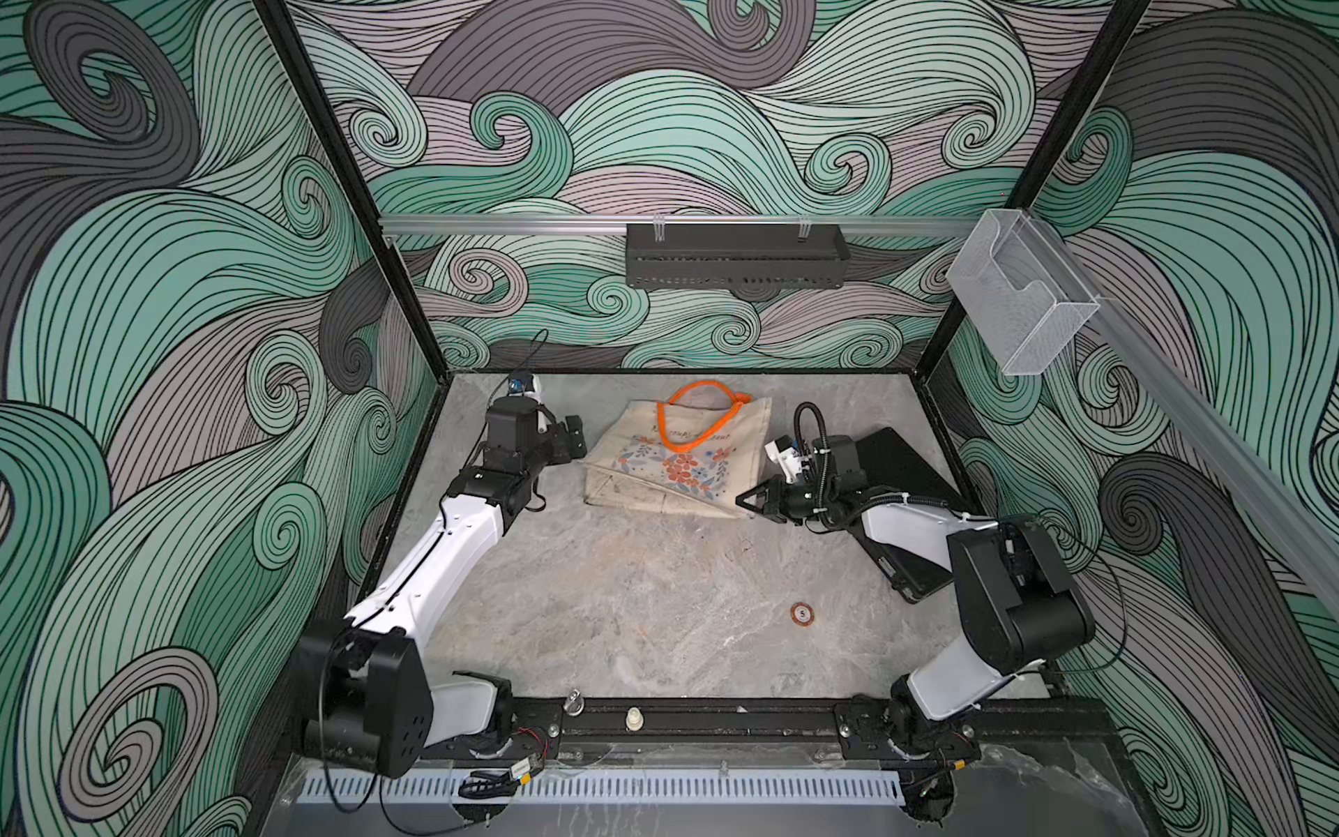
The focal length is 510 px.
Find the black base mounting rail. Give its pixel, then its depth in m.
(554, 722), 0.755 m
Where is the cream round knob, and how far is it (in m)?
(635, 720), 0.726 m
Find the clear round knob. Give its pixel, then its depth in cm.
(575, 705), 75.2 cm
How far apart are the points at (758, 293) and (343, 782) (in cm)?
110.8
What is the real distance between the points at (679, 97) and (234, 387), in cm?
77.8
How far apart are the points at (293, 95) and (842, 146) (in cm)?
88.7
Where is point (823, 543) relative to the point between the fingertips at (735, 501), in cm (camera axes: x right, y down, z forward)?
17.3, 8.5, 4.5
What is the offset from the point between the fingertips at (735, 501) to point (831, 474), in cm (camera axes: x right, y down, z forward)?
12.0, -6.7, -15.3
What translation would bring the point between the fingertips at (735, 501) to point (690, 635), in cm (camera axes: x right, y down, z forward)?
-8.5, 21.2, -6.2
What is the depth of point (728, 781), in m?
0.712
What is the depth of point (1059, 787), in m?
0.704
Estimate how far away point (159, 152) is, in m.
0.573
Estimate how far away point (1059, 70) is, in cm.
79.1
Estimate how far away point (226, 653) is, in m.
0.663
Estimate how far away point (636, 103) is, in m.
0.832
